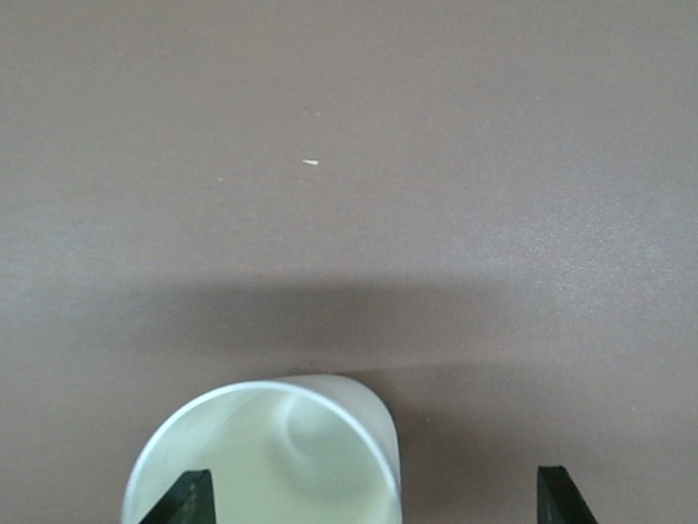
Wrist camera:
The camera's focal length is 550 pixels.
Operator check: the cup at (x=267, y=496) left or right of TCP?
Left.
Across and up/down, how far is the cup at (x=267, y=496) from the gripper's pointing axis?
4.3 centimetres to the left / 2.8 centimetres down.
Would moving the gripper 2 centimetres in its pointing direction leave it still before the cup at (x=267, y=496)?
Yep.
